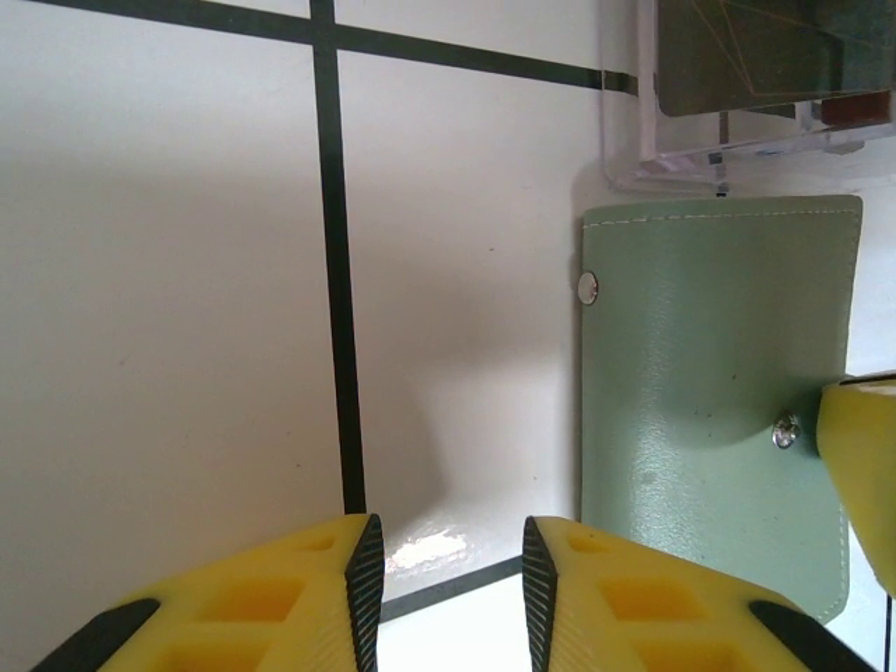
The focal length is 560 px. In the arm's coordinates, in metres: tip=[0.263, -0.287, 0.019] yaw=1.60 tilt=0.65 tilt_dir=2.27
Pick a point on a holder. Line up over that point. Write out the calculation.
Holder: at (700, 391)
Spot straight below the gripper: (423, 519)
Error right in the image ≈ 0.051 m
Error up in the image ≈ 0.023 m
Image right, in the arm's axes = (cos(yaw), sin(yaw)) = (cos(1.60), sin(1.60)) = (-0.029, 1.000)
Image up, in the arm's axes = (-sin(yaw), cos(yaw)) = (-1.000, -0.029)
Move = error right × image right + error up × image up = 0.051 × (-0.029, 1.000) + 0.023 × (-1.000, -0.029) = (-0.024, 0.050) m
Goal = tip + move = (0.263, -0.287) + (-0.024, 0.050) = (0.239, -0.237) m
Length of the move = √((-0.024)² + 0.050²) = 0.055 m
Lined up before the move (within 0.02 m)? 0.055 ≥ 0.02, so no
